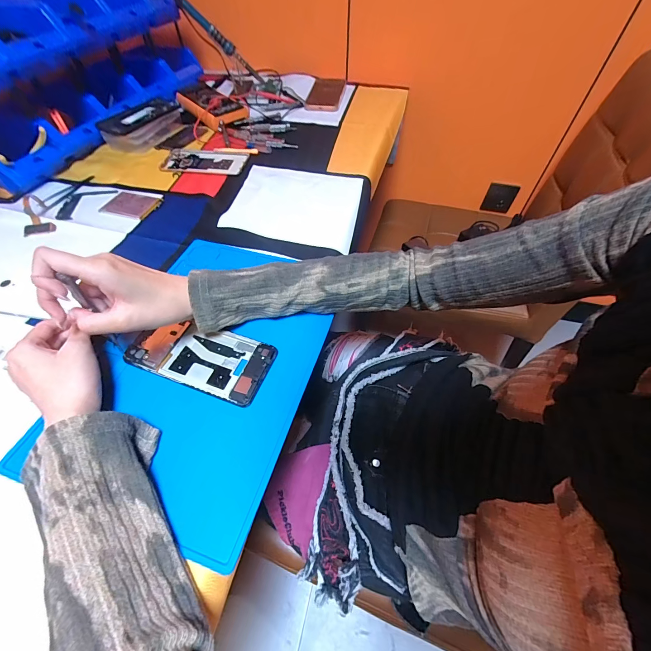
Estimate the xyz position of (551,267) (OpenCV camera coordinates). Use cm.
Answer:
(18.8, -4.8, 26.0)

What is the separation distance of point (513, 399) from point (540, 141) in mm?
1390

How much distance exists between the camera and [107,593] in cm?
18.5

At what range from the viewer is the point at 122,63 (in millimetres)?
673

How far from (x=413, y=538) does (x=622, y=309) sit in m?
0.272

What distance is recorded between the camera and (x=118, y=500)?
0.229 metres

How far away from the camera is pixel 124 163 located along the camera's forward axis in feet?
1.891

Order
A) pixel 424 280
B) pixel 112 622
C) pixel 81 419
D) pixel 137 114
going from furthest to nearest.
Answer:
pixel 137 114, pixel 424 280, pixel 81 419, pixel 112 622

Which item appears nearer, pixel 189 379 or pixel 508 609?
pixel 508 609

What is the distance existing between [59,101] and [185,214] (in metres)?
0.375

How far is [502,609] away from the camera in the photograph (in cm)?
20.2

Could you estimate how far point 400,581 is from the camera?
32.6 cm

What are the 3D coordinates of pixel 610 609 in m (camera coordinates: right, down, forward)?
(0.127, 0.126, 0.139)

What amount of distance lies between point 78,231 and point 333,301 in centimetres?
41.5

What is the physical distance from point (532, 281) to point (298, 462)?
0.343 metres

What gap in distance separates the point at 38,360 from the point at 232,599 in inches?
33.36

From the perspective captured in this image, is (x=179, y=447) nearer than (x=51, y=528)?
No

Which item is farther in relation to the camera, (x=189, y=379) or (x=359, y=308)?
(x=359, y=308)

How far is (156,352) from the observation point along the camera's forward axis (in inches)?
13.05

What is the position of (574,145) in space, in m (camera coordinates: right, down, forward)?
(0.593, -0.428, 0.746)

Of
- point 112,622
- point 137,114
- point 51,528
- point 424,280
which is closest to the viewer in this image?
point 112,622

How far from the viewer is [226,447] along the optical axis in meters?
0.307

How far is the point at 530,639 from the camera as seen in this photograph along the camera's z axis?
0.180 metres
